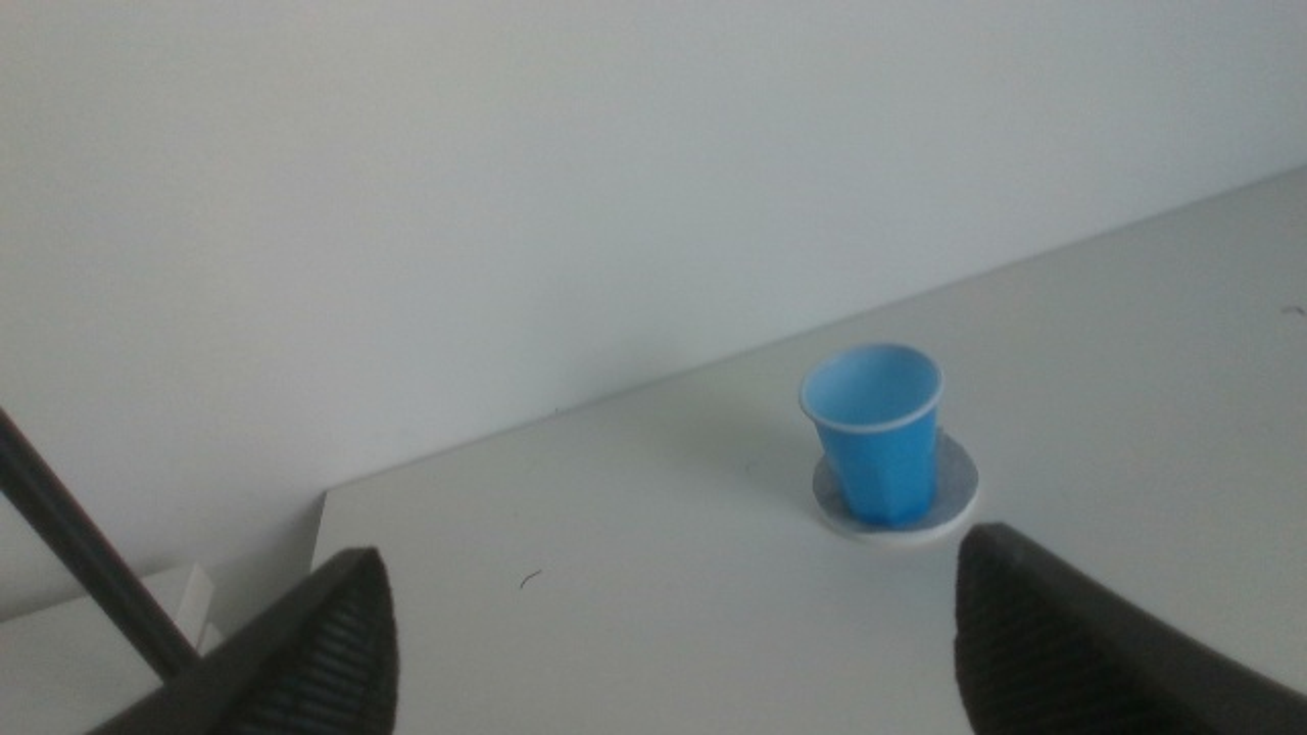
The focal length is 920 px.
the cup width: 0.057 m.
